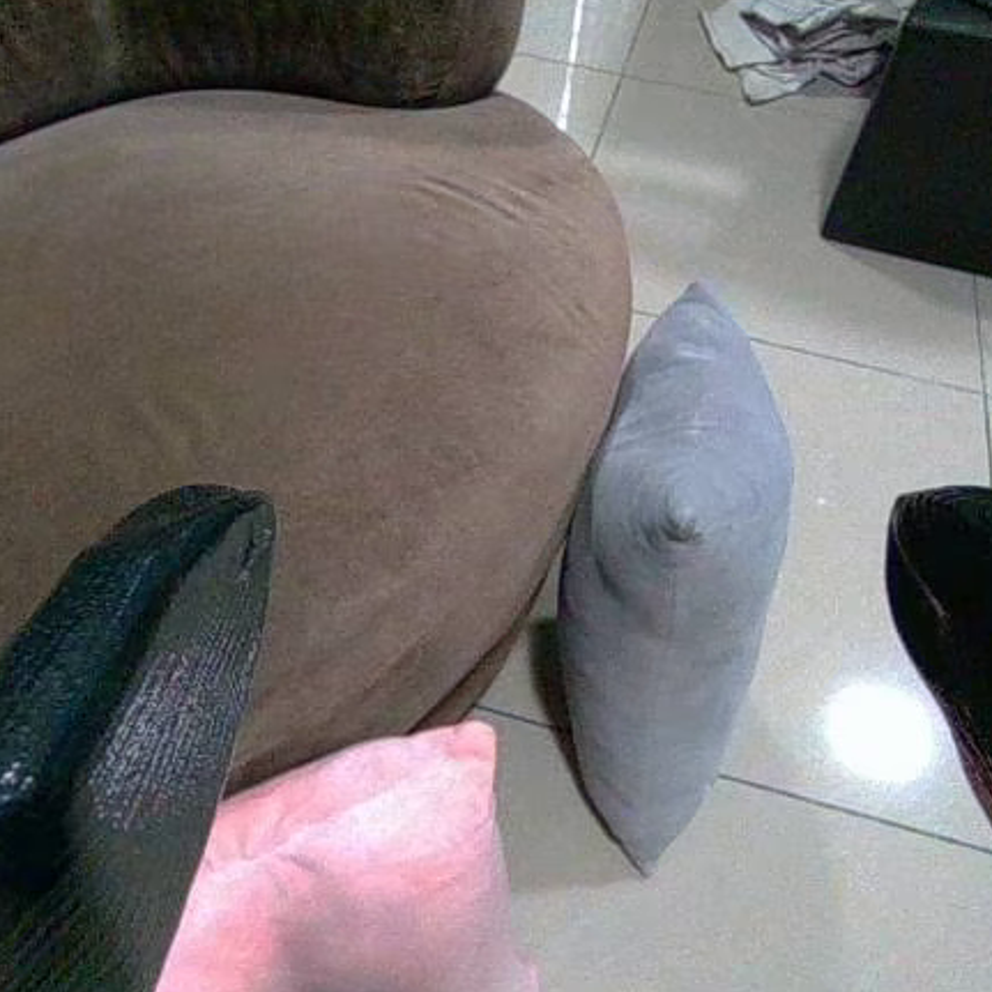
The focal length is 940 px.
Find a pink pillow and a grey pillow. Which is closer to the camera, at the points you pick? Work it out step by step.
Pink pillow: at (362, 875), depth ≈ 43.9 cm
Grey pillow: at (684, 553), depth ≈ 53.1 cm
Depths: 43.9 < 53.1
Answer: pink pillow
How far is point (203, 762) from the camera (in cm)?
8.3
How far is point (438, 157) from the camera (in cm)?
71.4
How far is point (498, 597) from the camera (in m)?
0.578
